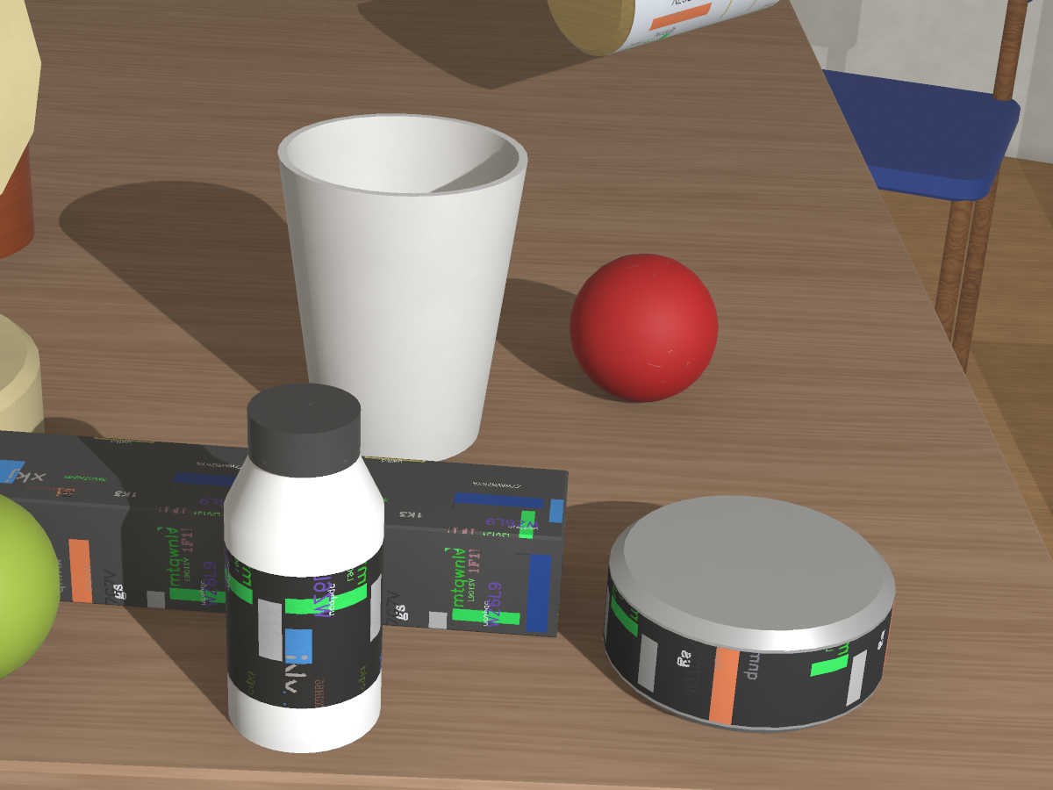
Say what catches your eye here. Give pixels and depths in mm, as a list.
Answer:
- cup (403, 269): 637 mm
- can (748, 614): 539 mm

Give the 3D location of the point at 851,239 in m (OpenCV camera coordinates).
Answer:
(0.154, -0.074, 0.904)

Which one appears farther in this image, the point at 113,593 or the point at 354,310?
the point at 354,310

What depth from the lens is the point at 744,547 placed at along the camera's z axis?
1.878 feet

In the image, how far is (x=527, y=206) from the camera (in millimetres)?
922

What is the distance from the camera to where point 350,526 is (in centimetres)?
50.4

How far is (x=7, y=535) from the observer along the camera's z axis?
0.530m

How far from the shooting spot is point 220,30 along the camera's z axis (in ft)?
3.837

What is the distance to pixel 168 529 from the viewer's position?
57.7cm

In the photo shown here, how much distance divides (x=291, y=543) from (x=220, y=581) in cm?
9.2

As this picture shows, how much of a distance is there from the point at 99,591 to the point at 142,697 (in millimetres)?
52

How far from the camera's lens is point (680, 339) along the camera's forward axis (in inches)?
27.74

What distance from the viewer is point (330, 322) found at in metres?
0.657

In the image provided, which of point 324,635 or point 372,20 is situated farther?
point 372,20

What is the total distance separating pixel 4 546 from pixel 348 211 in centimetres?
16.8

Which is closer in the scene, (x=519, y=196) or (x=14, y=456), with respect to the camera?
(x=14, y=456)

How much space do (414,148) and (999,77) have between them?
2.217 metres

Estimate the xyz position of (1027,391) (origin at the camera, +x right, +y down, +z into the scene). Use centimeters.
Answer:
(78.0, -0.5, 296.7)
